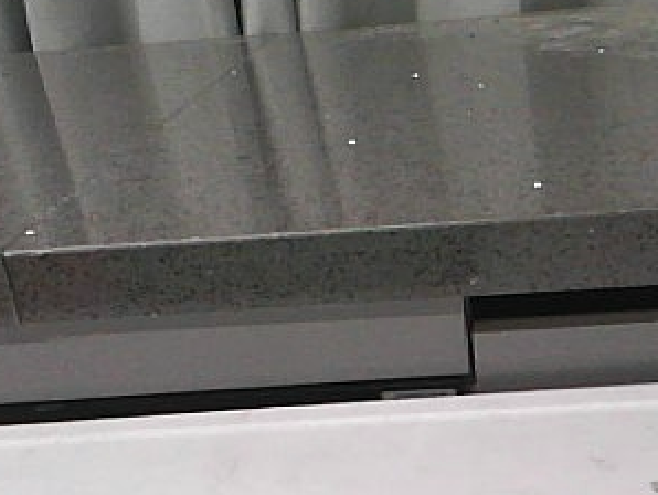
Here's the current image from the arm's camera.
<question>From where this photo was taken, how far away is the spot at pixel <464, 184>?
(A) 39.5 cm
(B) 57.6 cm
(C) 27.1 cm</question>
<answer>B</answer>
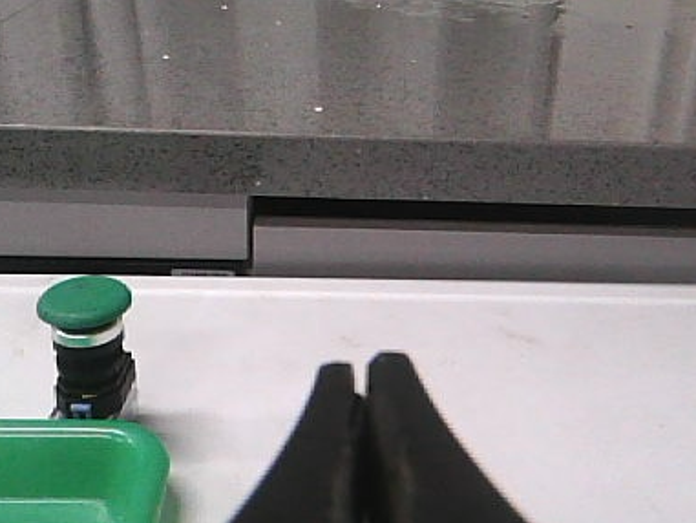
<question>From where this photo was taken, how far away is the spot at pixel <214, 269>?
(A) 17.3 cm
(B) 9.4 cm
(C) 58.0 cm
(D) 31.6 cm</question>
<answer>C</answer>
